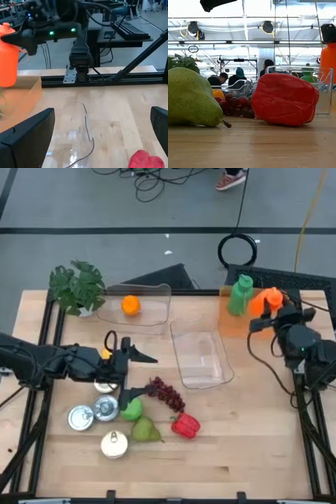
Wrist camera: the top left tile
Does the orange bottle @ 5,58 lie on the left-hand or right-hand side of the gripper?
Options: right | left
left

Along the approach vector, what's the offset from the TCP to the orange bottle @ 5,58?
Options: 2.6 in | 5.7 in | 12.4 in
12.4 in

